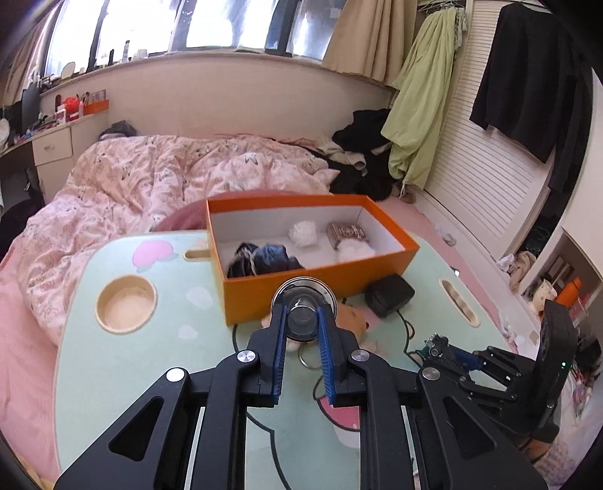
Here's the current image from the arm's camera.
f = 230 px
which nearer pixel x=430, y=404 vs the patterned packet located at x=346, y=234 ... pixel x=430, y=404
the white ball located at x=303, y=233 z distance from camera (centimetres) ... 30.4
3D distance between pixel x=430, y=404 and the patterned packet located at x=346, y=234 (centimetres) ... 28.9
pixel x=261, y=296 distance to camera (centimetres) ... 19.1
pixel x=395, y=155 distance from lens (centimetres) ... 99.3
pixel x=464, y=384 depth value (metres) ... 0.140
